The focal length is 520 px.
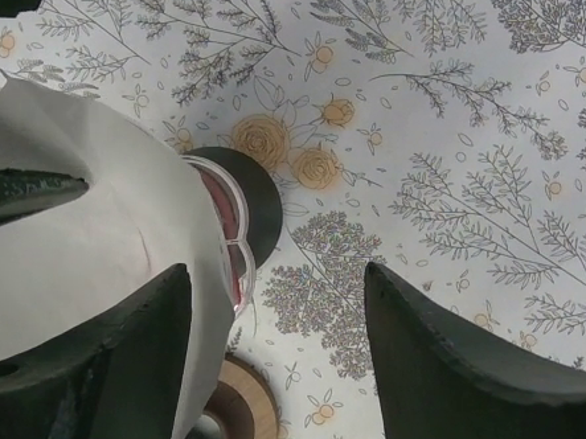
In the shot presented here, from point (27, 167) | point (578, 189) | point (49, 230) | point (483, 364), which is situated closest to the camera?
point (483, 364)

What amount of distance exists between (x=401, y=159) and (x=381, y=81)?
0.052 metres

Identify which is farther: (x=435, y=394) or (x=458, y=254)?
(x=458, y=254)

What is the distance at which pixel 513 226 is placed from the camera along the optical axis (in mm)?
335

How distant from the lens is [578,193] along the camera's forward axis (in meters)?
0.330

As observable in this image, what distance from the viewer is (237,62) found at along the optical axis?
340 millimetres

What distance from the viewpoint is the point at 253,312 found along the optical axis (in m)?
0.354

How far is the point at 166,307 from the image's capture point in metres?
0.118

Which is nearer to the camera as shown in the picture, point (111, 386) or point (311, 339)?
point (111, 386)

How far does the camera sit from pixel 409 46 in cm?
33.0

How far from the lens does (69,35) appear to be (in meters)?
0.348

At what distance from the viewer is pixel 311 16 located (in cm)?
33.4

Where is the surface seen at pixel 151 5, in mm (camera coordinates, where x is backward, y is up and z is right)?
(-342, 143, -95)

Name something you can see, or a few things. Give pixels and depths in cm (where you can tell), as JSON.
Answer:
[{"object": "dripper", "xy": [238, 246]}, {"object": "filter", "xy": [25, 271], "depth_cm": 16.4}]

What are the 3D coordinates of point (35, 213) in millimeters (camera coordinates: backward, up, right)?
(-145, 2, -74)

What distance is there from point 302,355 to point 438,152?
16.2 centimetres

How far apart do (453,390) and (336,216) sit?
27.1 cm

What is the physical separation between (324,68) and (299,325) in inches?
6.77
